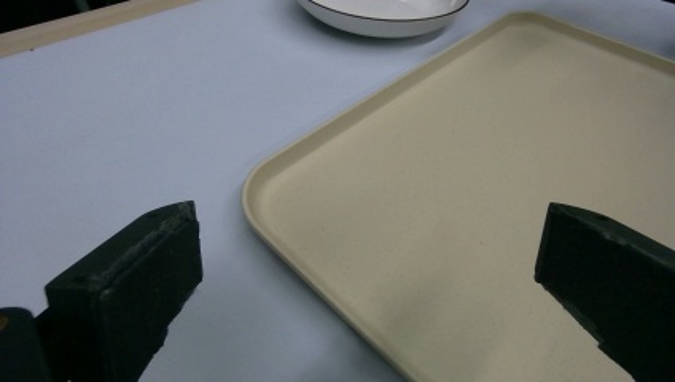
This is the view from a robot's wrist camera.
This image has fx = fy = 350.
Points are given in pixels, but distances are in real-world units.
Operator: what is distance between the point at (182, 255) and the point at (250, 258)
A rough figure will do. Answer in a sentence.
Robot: The distance is about 11 cm.
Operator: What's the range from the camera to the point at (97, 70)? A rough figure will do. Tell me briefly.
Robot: 28 cm.
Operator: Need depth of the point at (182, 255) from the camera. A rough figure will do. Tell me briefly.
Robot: Somewhere near 8 cm.
